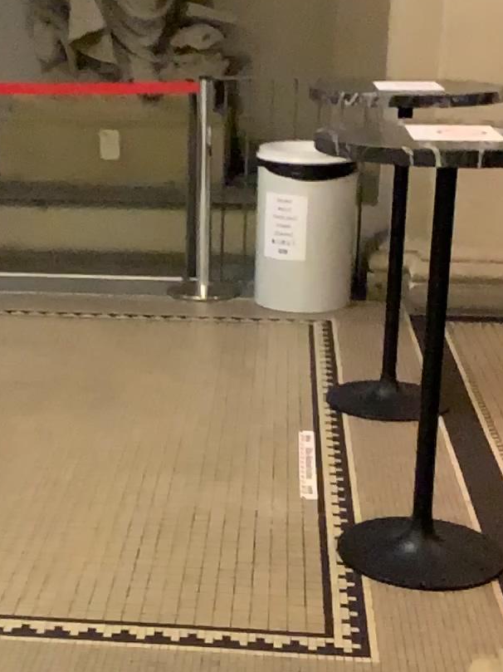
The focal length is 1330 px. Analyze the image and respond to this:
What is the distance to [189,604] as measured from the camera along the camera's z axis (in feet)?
10.6

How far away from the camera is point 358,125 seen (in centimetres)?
433

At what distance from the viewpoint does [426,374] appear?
345 centimetres

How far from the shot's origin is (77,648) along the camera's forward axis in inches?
119

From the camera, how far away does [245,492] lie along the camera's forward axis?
3.93 metres

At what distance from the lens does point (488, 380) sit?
16.6 feet

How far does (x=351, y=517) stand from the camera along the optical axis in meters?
3.84

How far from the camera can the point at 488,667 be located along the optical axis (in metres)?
2.50
